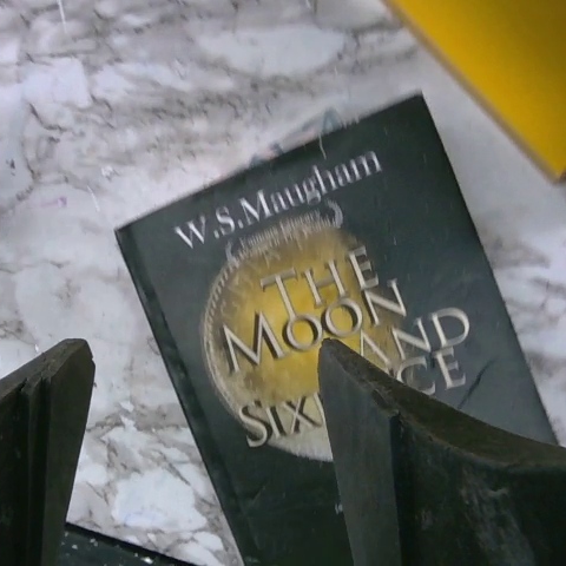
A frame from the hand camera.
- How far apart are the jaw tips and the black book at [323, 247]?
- 96 millimeters away.
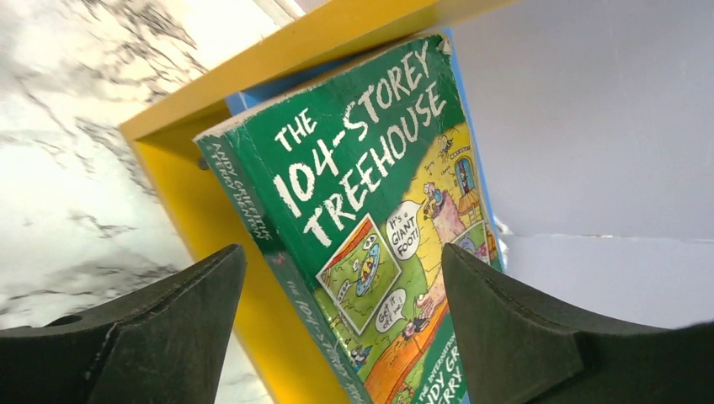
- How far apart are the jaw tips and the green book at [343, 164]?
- 36 millimeters away.
